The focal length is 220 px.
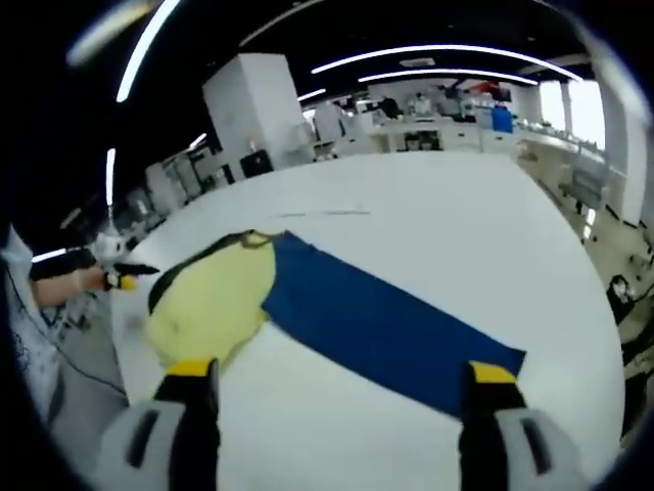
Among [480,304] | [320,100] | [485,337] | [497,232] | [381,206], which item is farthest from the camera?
[320,100]

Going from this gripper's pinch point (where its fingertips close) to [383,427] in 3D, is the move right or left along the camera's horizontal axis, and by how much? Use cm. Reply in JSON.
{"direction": "right", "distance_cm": 2.8}

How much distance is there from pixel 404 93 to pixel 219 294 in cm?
635.6

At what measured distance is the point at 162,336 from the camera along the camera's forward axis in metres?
0.28

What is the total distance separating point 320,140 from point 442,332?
262.2 centimetres

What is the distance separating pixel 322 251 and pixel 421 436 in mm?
302

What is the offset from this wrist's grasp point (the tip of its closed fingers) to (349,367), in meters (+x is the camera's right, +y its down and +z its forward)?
(0.001, 0.048, 0.067)

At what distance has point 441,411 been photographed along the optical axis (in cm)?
13.6

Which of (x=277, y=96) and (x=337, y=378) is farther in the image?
(x=277, y=96)

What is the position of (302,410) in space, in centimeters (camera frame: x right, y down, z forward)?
(-3.2, 14.0, 16.8)

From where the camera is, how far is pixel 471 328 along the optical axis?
0.615 ft

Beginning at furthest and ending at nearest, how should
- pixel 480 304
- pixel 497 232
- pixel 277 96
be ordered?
pixel 277 96 → pixel 497 232 → pixel 480 304

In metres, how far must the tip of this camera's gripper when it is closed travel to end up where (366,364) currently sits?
0.08

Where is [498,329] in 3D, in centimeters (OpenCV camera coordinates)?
(17.1, 7.1, 17.5)

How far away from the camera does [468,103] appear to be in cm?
350.1

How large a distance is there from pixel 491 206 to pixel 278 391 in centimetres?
48.9

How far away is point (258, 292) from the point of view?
31.6cm

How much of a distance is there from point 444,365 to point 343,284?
165 mm

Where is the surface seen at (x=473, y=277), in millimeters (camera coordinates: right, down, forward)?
(177, 19, 239)

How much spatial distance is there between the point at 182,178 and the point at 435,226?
6.36m

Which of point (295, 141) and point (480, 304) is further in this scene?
point (295, 141)

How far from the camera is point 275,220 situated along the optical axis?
0.55 metres

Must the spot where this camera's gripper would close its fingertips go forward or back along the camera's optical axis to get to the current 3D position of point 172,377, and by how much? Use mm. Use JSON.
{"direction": "back", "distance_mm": 61}

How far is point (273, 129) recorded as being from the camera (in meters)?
2.44

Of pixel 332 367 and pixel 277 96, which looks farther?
pixel 277 96

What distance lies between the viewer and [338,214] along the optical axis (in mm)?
471

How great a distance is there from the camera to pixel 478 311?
201 millimetres
